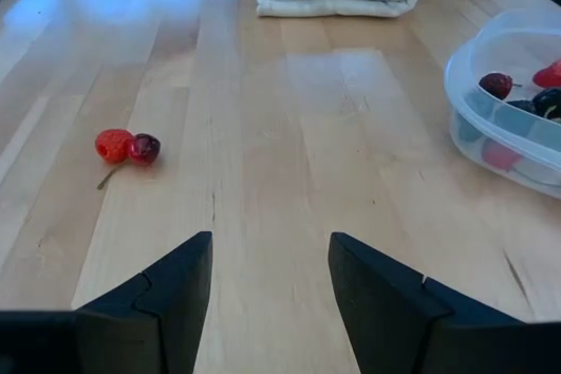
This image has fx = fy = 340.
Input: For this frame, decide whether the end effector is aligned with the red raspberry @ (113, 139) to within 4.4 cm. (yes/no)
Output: no
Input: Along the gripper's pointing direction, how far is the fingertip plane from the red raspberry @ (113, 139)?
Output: about 5.5 in
